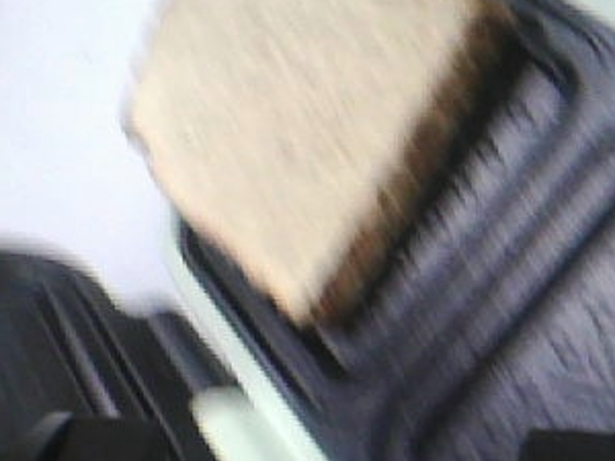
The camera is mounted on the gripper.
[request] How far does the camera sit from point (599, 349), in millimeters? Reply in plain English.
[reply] Measured from the camera, point (599, 349) is 234 millimeters away.
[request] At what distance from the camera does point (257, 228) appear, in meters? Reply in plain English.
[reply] The distance between the lens and point (257, 228) is 0.300 meters.
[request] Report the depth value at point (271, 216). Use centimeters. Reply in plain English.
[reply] The distance between the lens and point (271, 216) is 29.8 centimeters.
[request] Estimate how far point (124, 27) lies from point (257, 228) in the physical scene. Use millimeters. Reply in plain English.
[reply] Point (257, 228) and point (124, 27) sit about 241 millimeters from each other.
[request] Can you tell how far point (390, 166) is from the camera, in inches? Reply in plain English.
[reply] Along the camera's viewing axis, point (390, 166) is 10.7 inches out.
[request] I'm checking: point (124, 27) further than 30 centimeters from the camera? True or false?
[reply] true
